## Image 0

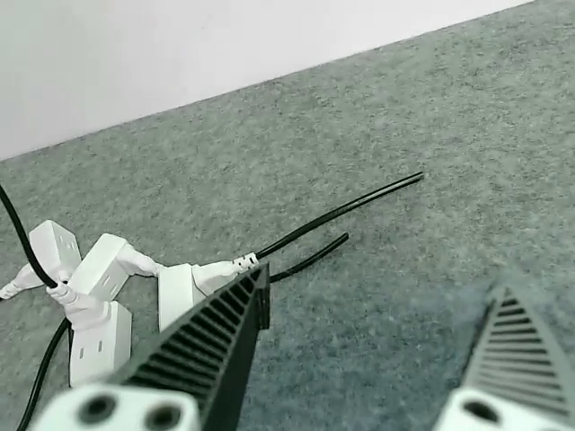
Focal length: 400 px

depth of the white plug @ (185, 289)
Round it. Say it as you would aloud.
twenty-three centimetres
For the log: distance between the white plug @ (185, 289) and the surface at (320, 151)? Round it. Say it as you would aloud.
sixteen centimetres
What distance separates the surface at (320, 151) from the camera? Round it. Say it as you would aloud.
thirty-three centimetres
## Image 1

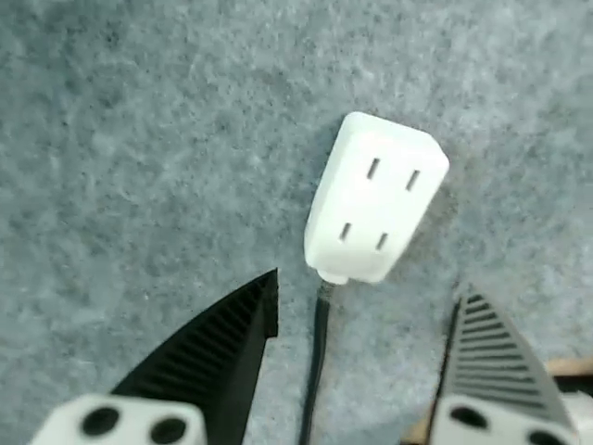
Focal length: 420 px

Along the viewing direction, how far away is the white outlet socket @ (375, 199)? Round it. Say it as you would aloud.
twelve centimetres
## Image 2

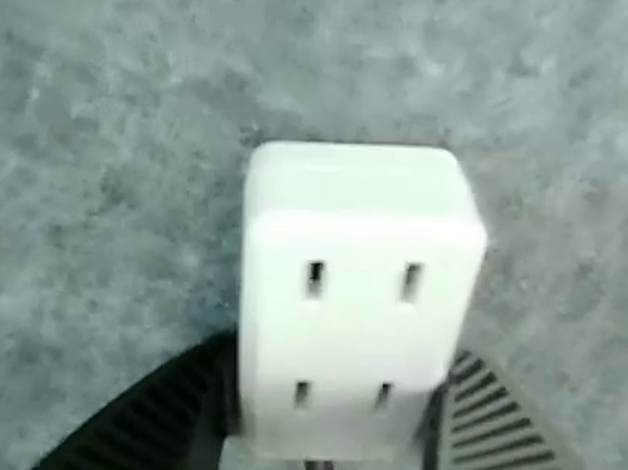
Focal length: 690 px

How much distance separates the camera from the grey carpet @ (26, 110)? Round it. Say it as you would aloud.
nine centimetres
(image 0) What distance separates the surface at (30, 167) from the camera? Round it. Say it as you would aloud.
forty-four centimetres
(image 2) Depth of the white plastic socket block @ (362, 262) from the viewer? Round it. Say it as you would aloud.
nine centimetres
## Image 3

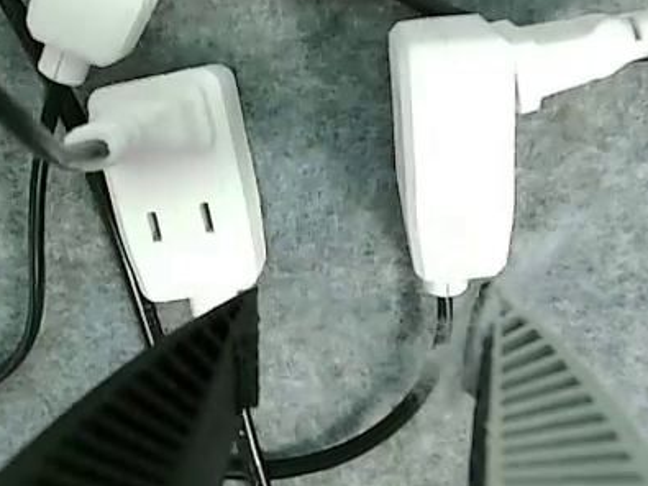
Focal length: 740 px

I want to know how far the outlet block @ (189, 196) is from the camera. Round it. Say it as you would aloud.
fifteen centimetres
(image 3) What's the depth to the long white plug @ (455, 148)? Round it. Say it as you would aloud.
fourteen centimetres
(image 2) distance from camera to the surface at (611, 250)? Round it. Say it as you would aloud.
twelve centimetres
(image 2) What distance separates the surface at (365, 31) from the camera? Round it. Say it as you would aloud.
nine centimetres
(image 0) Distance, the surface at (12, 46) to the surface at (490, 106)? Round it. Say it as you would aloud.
forty-three centimetres
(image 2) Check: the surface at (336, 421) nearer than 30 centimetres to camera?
yes
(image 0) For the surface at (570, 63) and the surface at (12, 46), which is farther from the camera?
the surface at (12, 46)
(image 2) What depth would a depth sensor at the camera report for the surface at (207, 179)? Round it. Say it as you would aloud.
ten centimetres
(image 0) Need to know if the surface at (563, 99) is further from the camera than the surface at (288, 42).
no
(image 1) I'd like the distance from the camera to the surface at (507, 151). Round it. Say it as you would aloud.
fourteen centimetres
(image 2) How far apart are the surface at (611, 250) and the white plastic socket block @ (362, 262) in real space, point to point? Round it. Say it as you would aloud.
five centimetres
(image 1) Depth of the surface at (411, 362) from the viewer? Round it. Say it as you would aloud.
eighteen centimetres
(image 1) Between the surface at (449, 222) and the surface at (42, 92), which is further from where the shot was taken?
the surface at (449, 222)
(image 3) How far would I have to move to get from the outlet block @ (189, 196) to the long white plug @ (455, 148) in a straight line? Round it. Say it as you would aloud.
six centimetres
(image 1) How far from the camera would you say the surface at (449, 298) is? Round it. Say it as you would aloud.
sixteen centimetres
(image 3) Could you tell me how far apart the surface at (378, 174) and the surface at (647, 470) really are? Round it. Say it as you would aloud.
ten centimetres
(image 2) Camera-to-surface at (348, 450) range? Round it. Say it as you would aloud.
twelve centimetres
